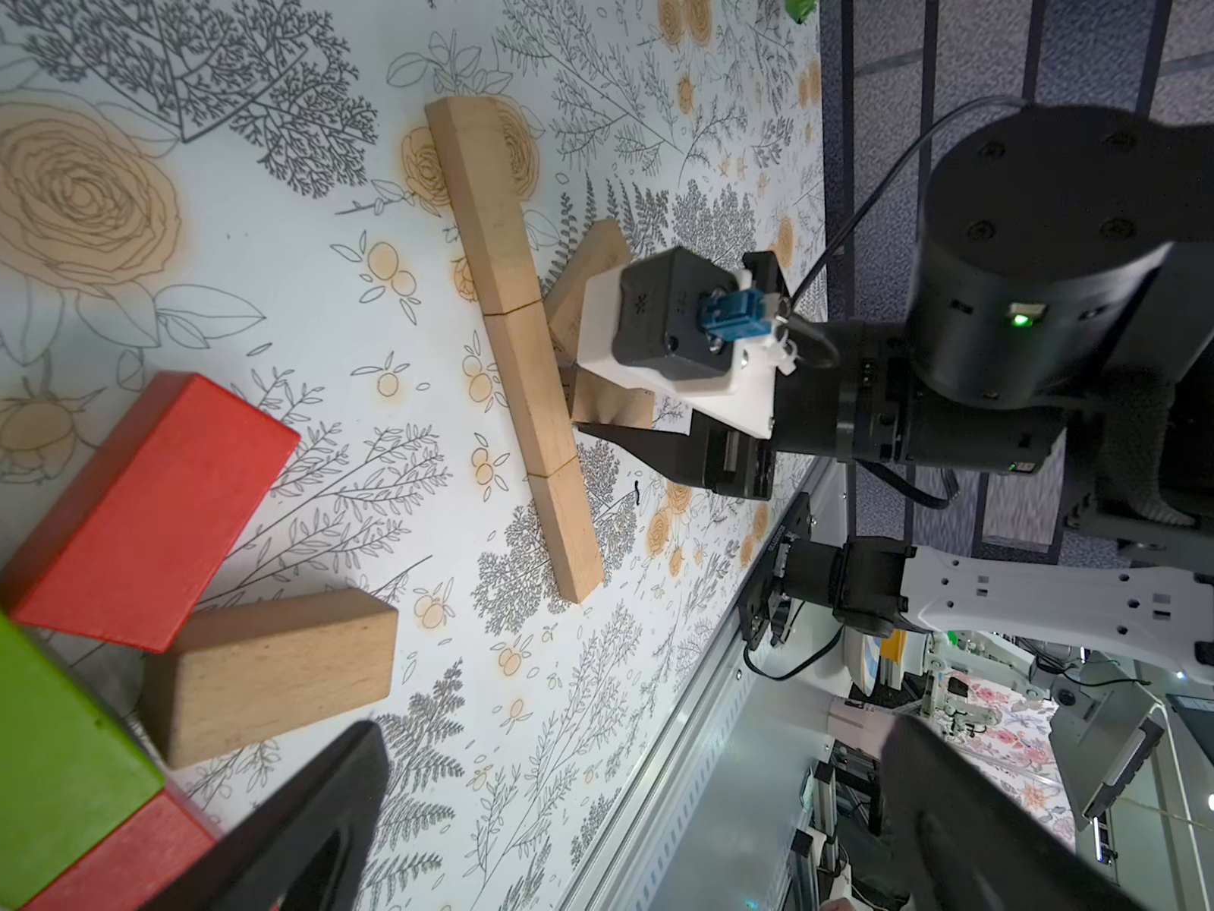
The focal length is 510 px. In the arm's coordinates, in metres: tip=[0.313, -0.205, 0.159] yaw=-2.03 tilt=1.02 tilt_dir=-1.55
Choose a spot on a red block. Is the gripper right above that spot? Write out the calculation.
Red block: pixel (111, 571)
Spot straight below the gripper: (324, 609)
Gap right in the picture: about -0.049 m
Gap up in the picture: about 0.024 m
Picture right, in the arm's axes = (cos(yaw), sin(yaw)) = (cos(-2.03), sin(-2.03)) = (-0.443, -0.896)
Picture up, in the arm's axes = (-sin(yaw), cos(yaw)) = (0.896, -0.443)
Move = gap right * picture right + gap up * picture up = -0.049 * (-0.443, -0.896) + 0.024 * (0.896, -0.443) = (0.043, 0.033) m
Target = tip + move = (0.313, -0.205) + (0.043, 0.033) = (0.356, -0.172) m
Distance to move = sqrt(0.043^2 + 0.033^2) = 0.054 m
Lined up (within 0.02 m)? 0.054 >= 0.02, so no
